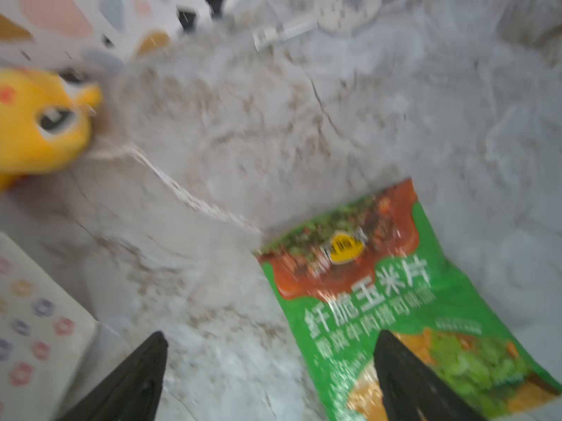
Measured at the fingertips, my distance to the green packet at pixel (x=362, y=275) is 9.0 cm.
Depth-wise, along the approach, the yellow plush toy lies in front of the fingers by 16.5 cm.
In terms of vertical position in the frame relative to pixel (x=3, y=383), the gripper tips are further up.
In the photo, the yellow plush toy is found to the left of the gripper.
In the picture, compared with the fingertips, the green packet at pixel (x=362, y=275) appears higher.
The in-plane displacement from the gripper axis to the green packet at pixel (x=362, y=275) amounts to 6.3 cm right and 2.2 cm down.
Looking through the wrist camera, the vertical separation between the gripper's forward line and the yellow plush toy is 5.1 cm up.
